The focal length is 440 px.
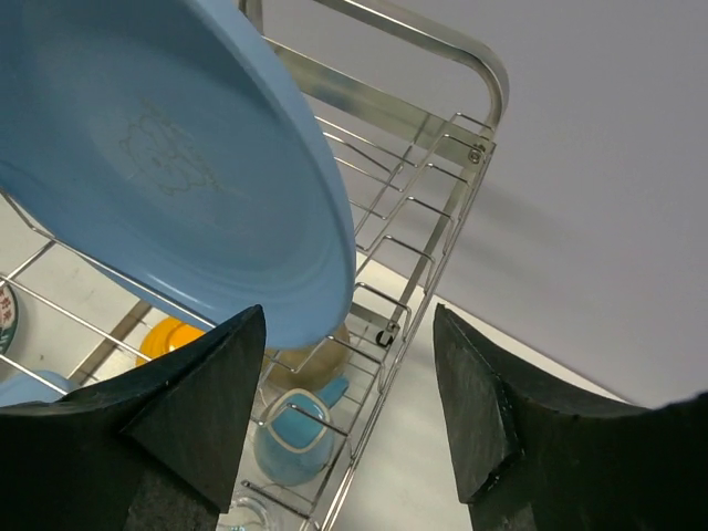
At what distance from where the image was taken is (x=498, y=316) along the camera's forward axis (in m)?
0.631

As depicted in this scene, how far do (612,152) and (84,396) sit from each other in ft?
1.417

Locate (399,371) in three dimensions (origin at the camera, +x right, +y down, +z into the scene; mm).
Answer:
(50, 145, 583)

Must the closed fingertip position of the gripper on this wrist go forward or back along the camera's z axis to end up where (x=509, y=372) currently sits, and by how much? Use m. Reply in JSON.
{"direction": "back", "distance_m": 0.061}

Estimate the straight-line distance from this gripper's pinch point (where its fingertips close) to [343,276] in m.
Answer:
0.014

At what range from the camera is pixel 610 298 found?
504 mm

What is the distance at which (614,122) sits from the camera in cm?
36.8

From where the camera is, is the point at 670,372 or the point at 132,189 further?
the point at 670,372

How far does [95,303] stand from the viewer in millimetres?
556

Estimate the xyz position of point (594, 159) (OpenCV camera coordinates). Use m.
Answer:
(0.215, -0.096, 0.399)

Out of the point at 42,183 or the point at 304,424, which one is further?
the point at 304,424

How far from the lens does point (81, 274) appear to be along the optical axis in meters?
0.573

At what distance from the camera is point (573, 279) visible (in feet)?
1.682

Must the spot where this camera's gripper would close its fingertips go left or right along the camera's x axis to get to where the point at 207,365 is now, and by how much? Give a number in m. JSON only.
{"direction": "left", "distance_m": 0.029}

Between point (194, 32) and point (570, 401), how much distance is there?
5.00 inches

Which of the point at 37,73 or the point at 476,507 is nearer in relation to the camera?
the point at 476,507

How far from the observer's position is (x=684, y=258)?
424 mm

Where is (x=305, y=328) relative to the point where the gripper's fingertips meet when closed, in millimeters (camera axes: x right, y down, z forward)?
(-20, 11, 46)

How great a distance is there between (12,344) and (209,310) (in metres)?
0.441

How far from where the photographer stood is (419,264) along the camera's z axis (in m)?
0.439

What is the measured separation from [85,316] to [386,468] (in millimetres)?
419

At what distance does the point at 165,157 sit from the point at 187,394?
124 mm

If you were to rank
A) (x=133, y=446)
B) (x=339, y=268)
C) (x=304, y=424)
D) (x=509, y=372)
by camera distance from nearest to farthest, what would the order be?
(x=133, y=446) → (x=509, y=372) → (x=339, y=268) → (x=304, y=424)

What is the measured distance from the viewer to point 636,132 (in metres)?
0.364

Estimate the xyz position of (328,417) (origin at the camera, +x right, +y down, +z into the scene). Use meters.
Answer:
(-0.031, 0.135, 0.380)

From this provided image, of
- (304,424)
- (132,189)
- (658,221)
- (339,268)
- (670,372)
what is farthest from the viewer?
(670,372)

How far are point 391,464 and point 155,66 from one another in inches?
19.46
